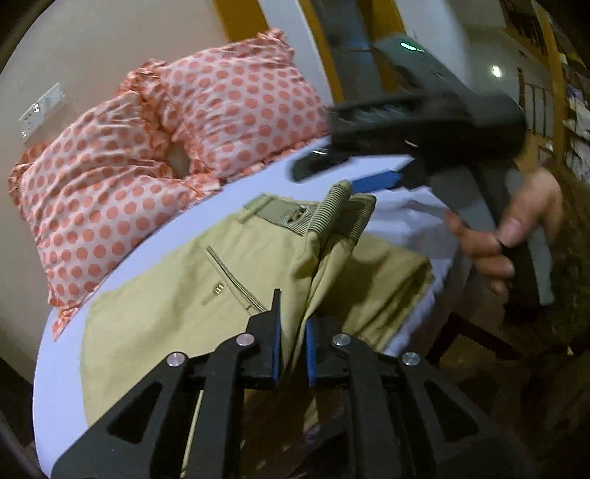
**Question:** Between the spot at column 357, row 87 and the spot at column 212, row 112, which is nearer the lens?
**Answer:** That would be the spot at column 212, row 112.

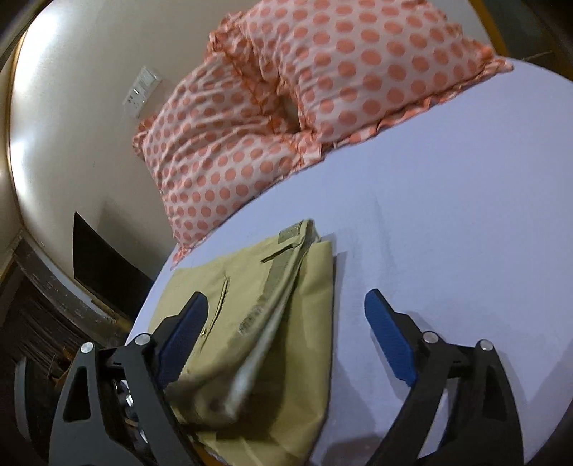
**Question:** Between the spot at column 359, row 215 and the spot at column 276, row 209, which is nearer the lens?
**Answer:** That would be the spot at column 359, row 215.

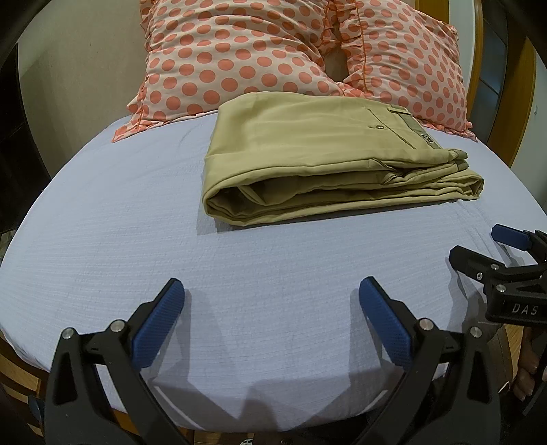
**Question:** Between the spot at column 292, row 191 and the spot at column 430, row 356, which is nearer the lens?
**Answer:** That would be the spot at column 430, row 356.

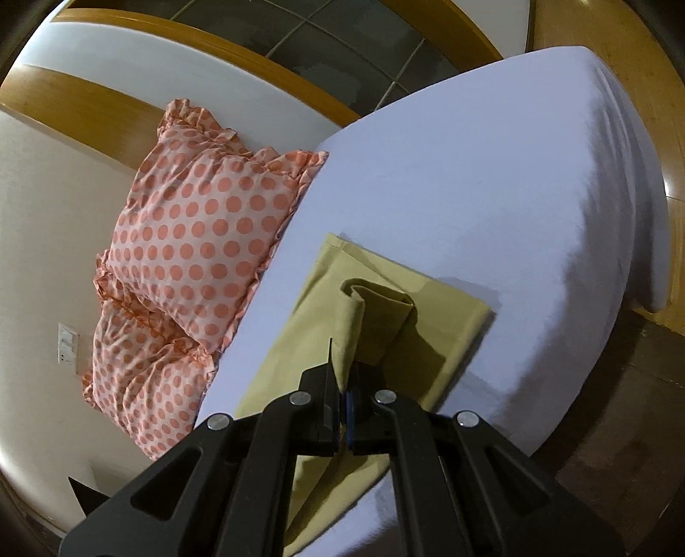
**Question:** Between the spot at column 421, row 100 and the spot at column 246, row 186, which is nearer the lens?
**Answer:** That would be the spot at column 421, row 100.

